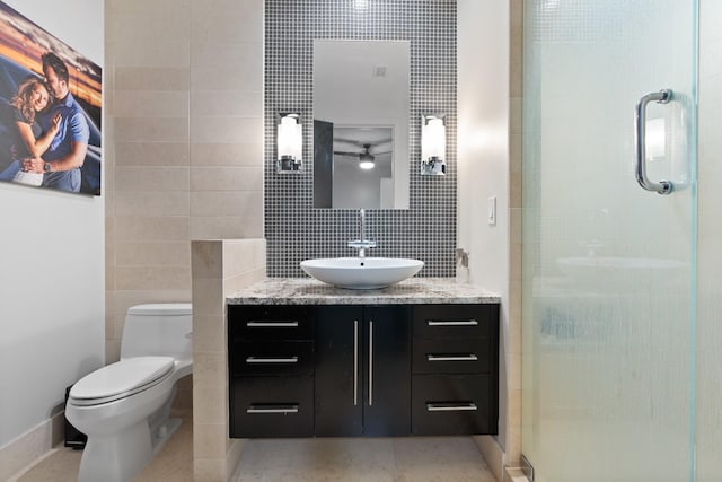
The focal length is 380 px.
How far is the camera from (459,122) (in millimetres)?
2209

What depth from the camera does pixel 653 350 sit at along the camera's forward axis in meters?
0.90

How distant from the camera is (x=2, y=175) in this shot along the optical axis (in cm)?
159

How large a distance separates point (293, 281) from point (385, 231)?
616 mm

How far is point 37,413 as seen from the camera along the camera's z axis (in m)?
1.78

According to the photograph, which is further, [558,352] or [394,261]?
[394,261]

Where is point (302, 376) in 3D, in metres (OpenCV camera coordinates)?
(-0.25, 0.57, 1.60)

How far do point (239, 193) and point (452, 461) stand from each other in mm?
1825

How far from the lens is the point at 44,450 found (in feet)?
5.92

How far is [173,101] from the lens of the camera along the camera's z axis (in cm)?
222

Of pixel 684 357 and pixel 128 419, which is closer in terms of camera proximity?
pixel 684 357

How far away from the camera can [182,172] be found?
2.23 metres

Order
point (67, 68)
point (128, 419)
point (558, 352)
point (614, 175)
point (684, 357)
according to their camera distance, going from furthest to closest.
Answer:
point (67, 68) → point (128, 419) → point (558, 352) → point (614, 175) → point (684, 357)

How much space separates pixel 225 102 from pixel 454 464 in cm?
230

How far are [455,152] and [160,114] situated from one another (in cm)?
176

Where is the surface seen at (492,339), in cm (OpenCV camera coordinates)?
(57, 43, 163)

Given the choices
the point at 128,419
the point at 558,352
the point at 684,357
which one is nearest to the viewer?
the point at 684,357

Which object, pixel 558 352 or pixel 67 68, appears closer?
pixel 558 352

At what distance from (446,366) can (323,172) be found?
128 centimetres

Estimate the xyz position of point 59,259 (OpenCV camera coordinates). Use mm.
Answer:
(-1531, 92, 1913)

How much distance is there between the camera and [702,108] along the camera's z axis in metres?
0.80

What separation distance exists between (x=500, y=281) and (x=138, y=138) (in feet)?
7.07

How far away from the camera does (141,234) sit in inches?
88.2
